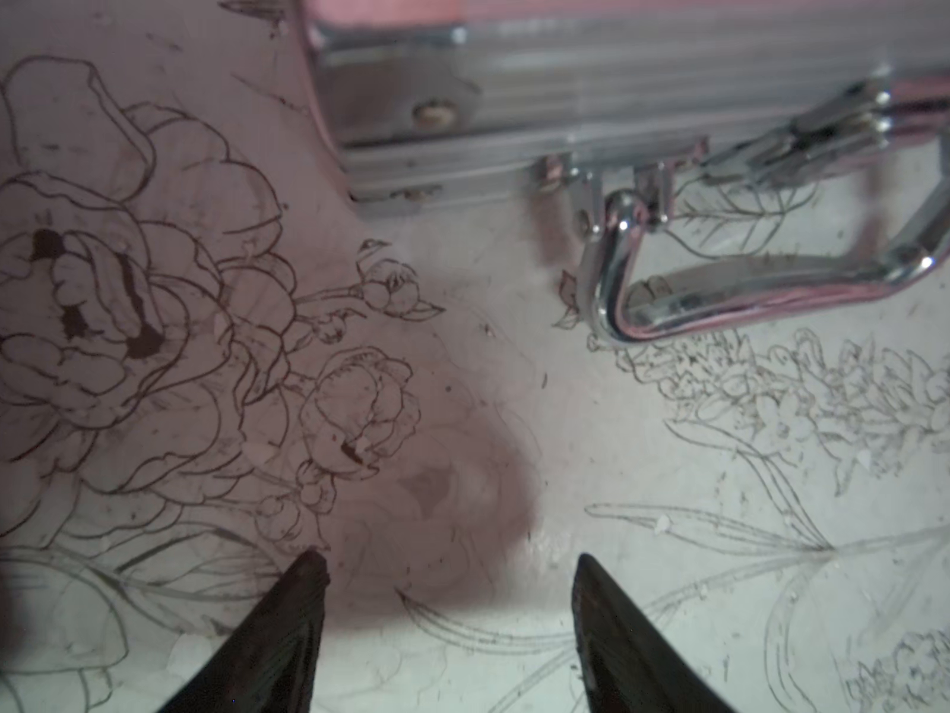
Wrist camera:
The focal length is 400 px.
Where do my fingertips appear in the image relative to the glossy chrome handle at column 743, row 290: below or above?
The fingertips appear below the glossy chrome handle at column 743, row 290 in the image.

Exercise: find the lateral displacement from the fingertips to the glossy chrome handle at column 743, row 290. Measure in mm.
Roughly 77 millimetres right.

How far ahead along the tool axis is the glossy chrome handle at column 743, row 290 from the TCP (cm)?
I'd say 3.9 centimetres.

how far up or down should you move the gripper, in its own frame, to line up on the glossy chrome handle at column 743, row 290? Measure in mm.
Go 53 millimetres up.

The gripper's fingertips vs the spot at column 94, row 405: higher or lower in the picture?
The gripper's fingertips are lower in the picture.

